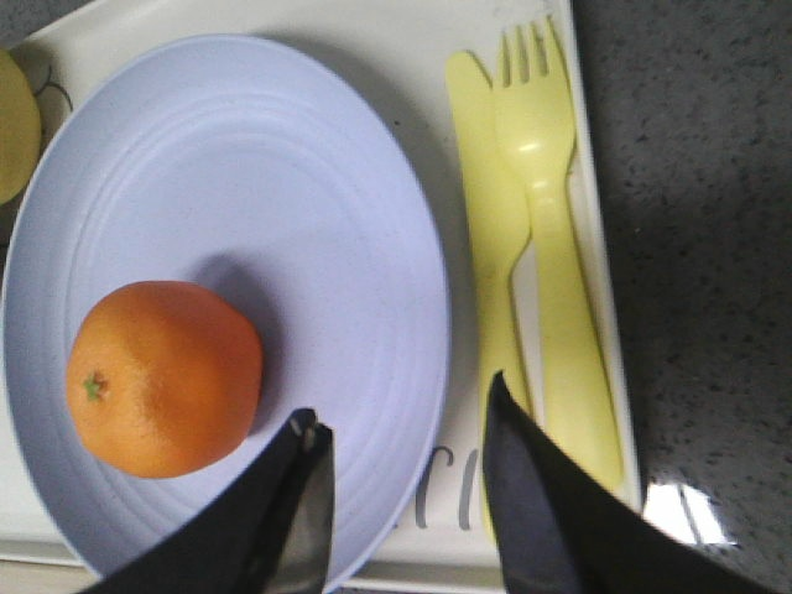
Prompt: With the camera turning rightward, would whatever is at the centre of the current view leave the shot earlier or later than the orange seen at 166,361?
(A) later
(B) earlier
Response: A

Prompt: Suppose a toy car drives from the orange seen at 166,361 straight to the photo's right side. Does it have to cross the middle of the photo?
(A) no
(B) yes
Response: B

